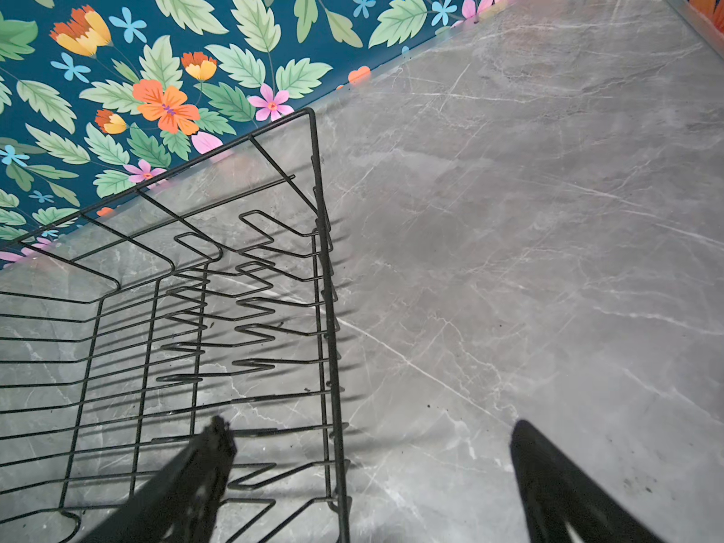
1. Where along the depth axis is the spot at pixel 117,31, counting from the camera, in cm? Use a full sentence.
The range from the camera to the spot at pixel 117,31 is 33.5 centimeters.
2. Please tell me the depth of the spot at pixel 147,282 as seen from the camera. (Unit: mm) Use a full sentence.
The z-distance from the camera to the spot at pixel 147,282 is 433 millimeters.
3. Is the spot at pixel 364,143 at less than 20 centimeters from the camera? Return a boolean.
False
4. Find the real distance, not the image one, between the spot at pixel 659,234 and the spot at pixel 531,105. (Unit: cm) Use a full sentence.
The segment joining the spot at pixel 659,234 and the spot at pixel 531,105 has a length of 16.0 centimeters.
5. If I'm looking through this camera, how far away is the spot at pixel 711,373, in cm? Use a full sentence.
From the lens, the spot at pixel 711,373 is about 20.1 centimeters away.
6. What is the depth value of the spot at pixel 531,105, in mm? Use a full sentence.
The spot at pixel 531,105 appears at a camera distance of 300 millimeters.
